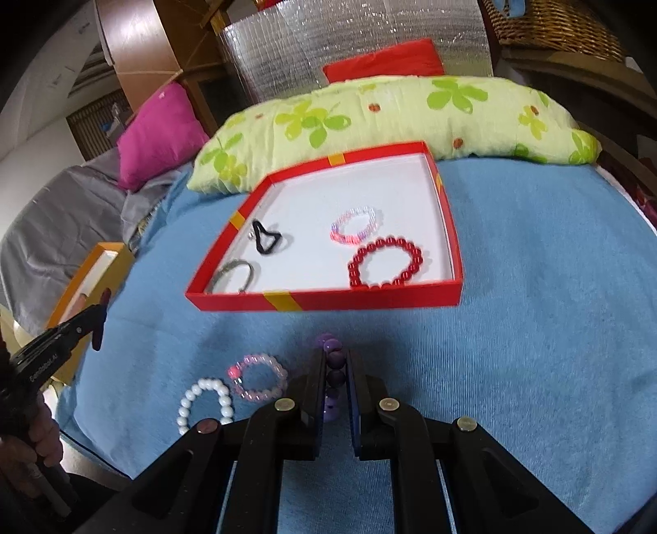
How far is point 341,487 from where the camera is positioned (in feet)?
0.382

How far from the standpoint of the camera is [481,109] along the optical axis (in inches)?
9.95

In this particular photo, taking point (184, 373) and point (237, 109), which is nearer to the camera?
point (184, 373)

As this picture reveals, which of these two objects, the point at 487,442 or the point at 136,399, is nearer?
the point at 487,442

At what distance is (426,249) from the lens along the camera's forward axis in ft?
0.689

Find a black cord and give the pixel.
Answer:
(266, 240)

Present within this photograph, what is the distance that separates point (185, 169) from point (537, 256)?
0.893 metres

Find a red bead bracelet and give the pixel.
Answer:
(386,262)

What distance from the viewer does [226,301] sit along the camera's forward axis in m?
0.226

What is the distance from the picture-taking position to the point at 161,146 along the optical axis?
23.44 inches

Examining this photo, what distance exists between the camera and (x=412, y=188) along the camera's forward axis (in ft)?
0.903

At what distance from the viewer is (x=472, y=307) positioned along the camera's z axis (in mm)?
165

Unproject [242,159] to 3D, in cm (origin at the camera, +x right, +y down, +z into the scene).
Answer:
(-16.7, -24.1, 40.3)

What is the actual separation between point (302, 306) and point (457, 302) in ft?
0.395

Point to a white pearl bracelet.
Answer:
(205, 404)

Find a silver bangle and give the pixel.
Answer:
[233, 275]

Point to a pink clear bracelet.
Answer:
(356, 224)

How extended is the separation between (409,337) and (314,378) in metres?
0.092

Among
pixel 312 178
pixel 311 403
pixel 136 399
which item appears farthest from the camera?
pixel 312 178

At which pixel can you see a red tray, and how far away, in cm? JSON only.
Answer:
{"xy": [325, 300], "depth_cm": 19.2}

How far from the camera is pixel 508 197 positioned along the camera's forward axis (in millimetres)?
233

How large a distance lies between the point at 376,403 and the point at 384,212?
8.70 inches

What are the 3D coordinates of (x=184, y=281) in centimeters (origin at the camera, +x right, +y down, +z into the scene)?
(-20.9, -1.0, 31.3)
